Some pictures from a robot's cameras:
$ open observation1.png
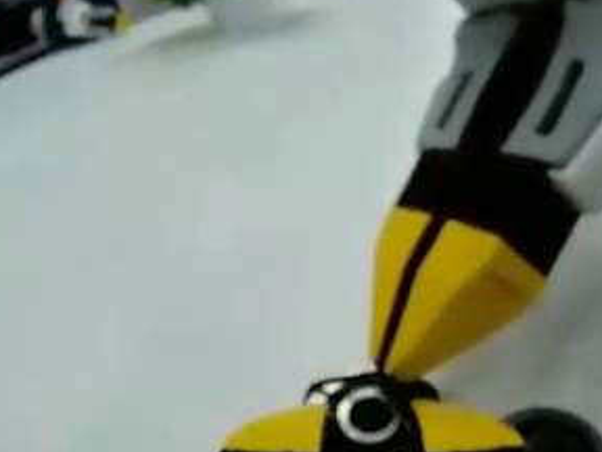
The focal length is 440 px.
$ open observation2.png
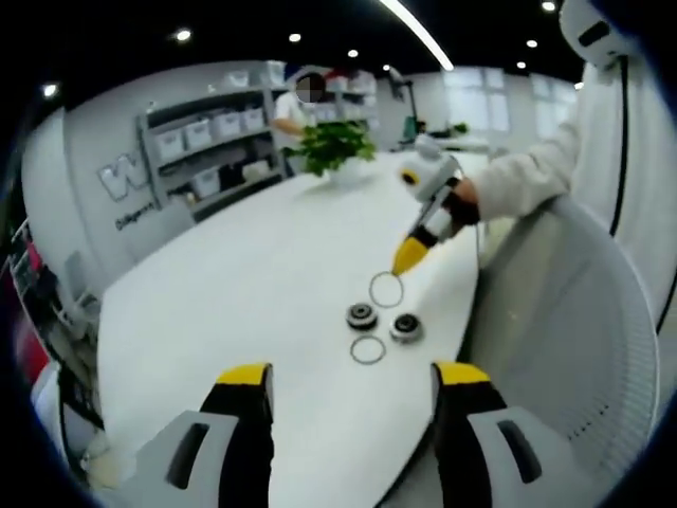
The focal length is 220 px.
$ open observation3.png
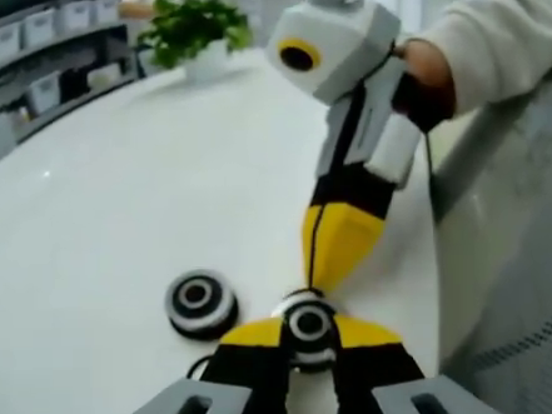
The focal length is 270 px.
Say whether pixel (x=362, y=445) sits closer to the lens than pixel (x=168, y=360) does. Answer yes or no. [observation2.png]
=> yes
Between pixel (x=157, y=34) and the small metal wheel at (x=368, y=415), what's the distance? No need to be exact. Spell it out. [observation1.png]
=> ninety-nine centimetres
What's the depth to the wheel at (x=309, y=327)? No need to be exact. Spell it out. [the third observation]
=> twelve centimetres
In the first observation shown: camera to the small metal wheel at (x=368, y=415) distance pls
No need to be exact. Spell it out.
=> twelve centimetres
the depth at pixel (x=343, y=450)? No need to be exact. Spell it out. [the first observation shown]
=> eleven centimetres
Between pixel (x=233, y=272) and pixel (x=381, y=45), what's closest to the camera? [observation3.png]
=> pixel (x=381, y=45)
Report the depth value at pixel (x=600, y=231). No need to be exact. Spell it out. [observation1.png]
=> twenty centimetres
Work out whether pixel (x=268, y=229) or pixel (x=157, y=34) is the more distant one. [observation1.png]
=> pixel (x=157, y=34)
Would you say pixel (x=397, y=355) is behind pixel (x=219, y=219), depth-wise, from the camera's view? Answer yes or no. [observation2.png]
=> no
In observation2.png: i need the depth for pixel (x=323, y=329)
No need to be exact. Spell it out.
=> thirty-one centimetres
